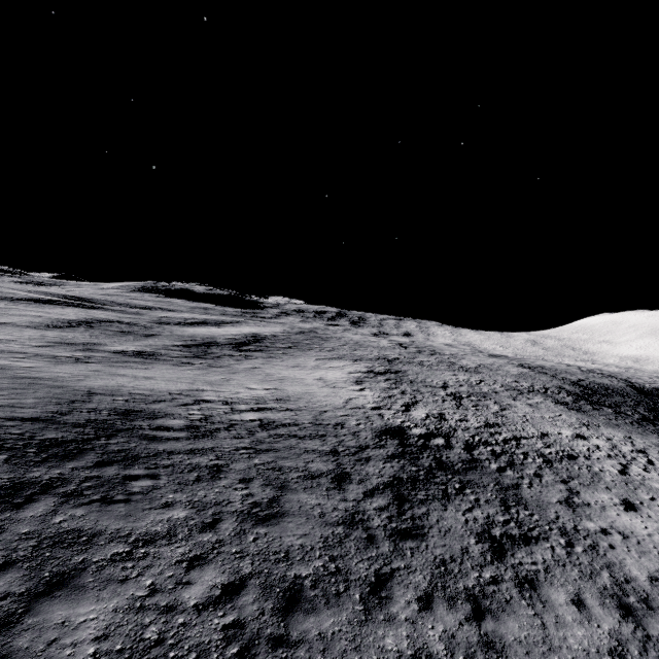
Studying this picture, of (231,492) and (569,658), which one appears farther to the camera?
(231,492)

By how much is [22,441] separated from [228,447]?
6071 mm

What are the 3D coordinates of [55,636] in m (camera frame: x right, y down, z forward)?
(-4.07, 4.56, 4.89)

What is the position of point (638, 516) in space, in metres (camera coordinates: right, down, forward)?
(11.93, 7.21, 12.70)

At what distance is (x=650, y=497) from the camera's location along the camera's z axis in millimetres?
14297

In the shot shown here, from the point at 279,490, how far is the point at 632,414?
40.6 m

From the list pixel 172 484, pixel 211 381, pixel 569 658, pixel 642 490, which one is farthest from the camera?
pixel 211 381

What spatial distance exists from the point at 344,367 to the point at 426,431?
1924 cm

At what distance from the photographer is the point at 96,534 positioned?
6953 mm

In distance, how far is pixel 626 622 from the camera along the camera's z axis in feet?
25.0

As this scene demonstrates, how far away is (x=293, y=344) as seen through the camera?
47219mm

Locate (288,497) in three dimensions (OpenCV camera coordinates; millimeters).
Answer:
(-1235, 5113, 10008)

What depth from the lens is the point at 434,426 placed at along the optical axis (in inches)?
786

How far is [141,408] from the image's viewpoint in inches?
575

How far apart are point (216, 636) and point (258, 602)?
96 cm

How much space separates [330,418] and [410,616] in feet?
39.0

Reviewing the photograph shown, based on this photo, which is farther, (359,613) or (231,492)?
(231,492)

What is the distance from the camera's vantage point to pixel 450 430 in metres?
19.6

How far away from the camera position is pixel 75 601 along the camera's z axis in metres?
5.47

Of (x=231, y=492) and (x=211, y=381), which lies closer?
(x=231, y=492)

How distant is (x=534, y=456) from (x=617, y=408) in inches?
1070

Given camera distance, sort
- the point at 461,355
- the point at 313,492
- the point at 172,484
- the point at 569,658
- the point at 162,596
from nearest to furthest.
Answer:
1. the point at 162,596
2. the point at 569,658
3. the point at 172,484
4. the point at 313,492
5. the point at 461,355

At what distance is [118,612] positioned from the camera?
546 cm
